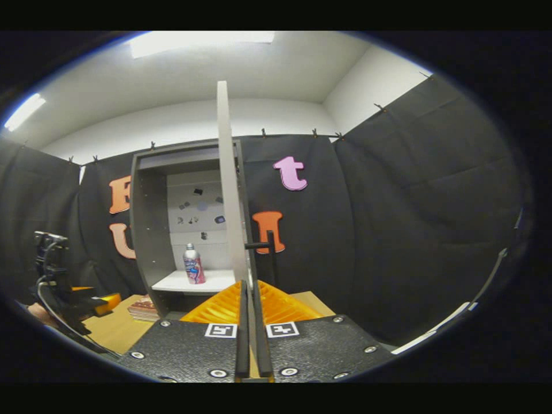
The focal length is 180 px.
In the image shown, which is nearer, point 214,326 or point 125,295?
point 214,326

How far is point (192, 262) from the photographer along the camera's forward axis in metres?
0.577

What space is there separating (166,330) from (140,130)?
1618mm

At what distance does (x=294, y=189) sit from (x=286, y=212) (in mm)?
185

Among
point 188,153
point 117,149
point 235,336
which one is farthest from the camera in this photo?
point 117,149

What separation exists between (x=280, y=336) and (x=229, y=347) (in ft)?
0.080

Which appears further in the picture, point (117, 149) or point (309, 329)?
point (117, 149)

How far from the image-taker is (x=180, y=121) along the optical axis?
114.6cm

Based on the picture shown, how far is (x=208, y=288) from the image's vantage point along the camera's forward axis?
550 mm

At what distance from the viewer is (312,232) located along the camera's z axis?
3.715 feet

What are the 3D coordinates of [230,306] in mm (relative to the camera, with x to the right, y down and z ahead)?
(-27, 72, 92)

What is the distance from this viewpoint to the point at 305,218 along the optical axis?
1142 mm

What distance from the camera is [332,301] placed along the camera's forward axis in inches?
43.06

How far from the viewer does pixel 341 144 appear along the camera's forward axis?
4.099ft

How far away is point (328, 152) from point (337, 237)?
71.8 cm

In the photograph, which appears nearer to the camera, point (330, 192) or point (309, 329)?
point (309, 329)

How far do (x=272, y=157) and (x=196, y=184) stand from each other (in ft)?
1.915

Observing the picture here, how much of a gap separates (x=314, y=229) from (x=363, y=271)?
21.90 inches

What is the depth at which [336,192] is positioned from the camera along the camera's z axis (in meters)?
1.192

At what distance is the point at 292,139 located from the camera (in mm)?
1229

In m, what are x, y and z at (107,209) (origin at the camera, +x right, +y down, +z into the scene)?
(-1.146, -0.016, 0.755)

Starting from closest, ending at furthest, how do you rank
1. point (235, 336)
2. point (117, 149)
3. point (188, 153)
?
1. point (235, 336)
2. point (188, 153)
3. point (117, 149)

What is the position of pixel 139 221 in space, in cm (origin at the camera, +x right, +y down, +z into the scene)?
(-51.1, 5.0, 50.6)
